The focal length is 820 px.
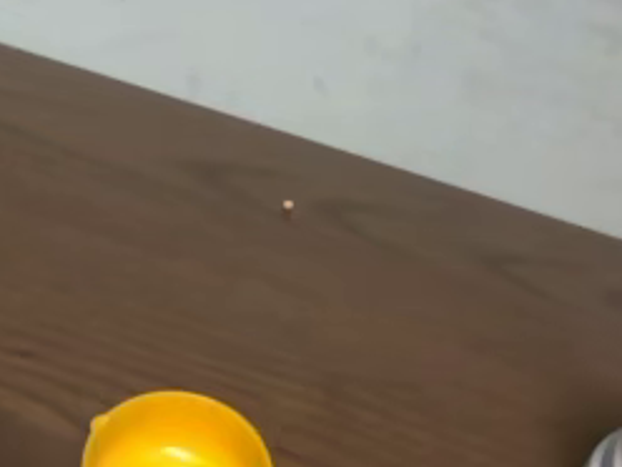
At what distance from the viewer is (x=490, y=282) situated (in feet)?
1.66

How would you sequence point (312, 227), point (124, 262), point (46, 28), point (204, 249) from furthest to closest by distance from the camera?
point (46, 28), point (312, 227), point (204, 249), point (124, 262)

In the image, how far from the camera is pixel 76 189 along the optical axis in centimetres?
44.2

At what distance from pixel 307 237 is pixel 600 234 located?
10.35 inches

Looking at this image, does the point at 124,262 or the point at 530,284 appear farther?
the point at 530,284

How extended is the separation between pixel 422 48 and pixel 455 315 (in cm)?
21.6

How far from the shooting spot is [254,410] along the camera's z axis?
1.121ft

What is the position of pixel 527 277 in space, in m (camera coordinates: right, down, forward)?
(0.137, 0.028, 0.526)

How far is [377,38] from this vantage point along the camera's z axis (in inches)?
22.95

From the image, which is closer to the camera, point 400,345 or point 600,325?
point 400,345

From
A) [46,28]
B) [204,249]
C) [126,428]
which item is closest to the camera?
[126,428]

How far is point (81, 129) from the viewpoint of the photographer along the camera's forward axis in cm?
50.2

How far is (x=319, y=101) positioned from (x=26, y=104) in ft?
0.69

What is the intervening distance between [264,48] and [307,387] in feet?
0.99

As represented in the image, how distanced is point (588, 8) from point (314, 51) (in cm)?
18.8

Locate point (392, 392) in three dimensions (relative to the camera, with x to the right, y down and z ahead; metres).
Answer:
(0.038, 0.075, 0.382)

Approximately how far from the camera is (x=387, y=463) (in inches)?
13.45

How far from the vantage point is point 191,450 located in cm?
29.4

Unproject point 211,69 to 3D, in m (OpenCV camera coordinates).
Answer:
(-0.073, -0.118, 0.594)

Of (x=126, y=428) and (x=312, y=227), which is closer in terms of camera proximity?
(x=126, y=428)

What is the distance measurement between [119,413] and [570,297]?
33.5 centimetres

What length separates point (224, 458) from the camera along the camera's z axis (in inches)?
11.46

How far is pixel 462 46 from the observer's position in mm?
584
